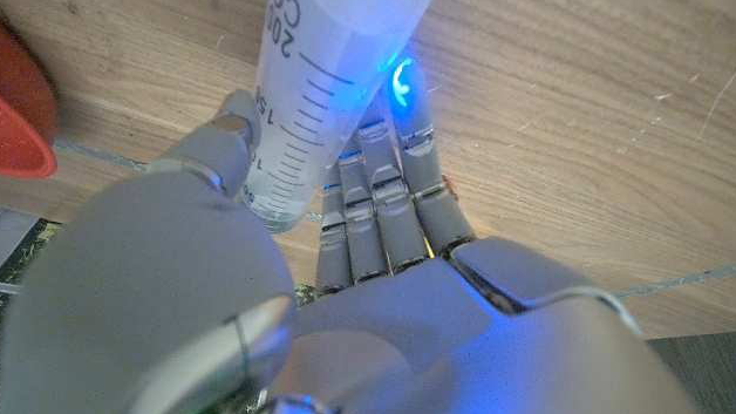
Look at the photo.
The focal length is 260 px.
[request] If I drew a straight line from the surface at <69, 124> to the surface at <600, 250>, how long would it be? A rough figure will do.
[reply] 53 cm
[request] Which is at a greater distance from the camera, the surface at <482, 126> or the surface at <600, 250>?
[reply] The surface at <600, 250>
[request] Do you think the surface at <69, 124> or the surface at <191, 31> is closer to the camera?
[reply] The surface at <191, 31>
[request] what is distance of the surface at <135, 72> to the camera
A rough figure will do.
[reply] 18 cm
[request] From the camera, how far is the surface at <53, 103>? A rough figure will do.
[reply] 19 cm
